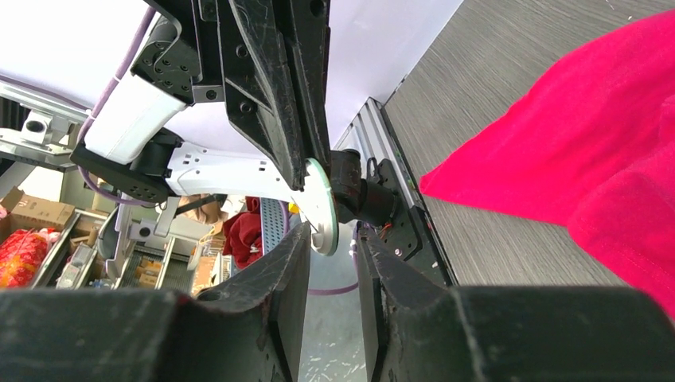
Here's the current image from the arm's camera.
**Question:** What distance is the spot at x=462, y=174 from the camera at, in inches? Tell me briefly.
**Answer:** In this image, the depth of the spot at x=462, y=174 is roughly 16.1 inches.

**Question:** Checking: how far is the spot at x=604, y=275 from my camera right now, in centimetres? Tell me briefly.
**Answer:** The spot at x=604, y=275 lies at roughly 26.9 centimetres from the camera.

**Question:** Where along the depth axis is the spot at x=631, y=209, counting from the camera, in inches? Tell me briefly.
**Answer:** The range from the camera to the spot at x=631, y=209 is 9.4 inches.

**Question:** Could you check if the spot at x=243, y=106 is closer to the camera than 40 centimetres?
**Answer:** Yes.

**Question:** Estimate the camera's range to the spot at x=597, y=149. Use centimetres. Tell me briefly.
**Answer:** From the lens, the spot at x=597, y=149 is about 28.9 centimetres away.

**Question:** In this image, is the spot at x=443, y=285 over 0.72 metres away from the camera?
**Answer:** No.

